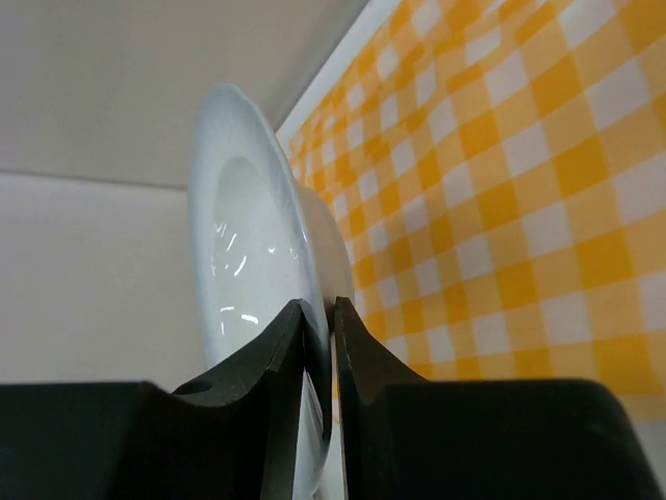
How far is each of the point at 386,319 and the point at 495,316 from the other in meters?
0.116

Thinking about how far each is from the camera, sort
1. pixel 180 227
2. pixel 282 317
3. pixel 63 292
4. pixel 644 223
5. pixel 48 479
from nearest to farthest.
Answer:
pixel 48 479, pixel 282 317, pixel 644 223, pixel 63 292, pixel 180 227

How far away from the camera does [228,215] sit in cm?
22.5

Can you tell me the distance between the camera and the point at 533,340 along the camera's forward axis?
0.231 m

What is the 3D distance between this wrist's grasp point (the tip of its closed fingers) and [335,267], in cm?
1.6

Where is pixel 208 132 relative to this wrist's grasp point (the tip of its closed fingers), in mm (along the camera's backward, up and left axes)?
(-50, 78, 56)

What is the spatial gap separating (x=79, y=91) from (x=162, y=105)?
3.86 inches

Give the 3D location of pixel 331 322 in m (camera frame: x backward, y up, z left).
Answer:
(-0.132, -0.022, 0.001)

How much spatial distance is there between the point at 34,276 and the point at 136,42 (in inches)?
18.34

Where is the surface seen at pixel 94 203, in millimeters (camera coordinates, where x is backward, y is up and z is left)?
(-764, 93, 451)

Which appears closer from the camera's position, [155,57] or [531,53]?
[531,53]

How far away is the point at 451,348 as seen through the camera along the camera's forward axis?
0.286 metres

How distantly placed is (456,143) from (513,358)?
147mm

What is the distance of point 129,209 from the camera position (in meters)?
0.793

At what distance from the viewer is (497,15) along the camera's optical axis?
0.260 m

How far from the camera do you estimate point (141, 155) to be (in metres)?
0.685

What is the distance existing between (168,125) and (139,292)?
326mm

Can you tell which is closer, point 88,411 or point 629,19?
point 88,411

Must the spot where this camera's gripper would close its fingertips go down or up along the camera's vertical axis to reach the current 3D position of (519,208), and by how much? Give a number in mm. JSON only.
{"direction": "up", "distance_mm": 45}

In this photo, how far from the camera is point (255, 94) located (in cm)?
56.7

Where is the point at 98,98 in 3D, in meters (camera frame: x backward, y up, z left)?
(-0.524, 0.199, 0.305)

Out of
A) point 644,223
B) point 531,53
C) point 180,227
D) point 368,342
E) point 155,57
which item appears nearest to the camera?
point 368,342

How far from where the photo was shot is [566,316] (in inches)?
8.51

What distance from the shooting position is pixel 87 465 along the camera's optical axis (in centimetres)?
2.9

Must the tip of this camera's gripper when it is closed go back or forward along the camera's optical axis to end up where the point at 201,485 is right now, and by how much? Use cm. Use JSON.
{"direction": "back", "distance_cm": 10.7}

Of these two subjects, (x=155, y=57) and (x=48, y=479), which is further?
(x=155, y=57)

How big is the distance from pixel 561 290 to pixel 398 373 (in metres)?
0.178
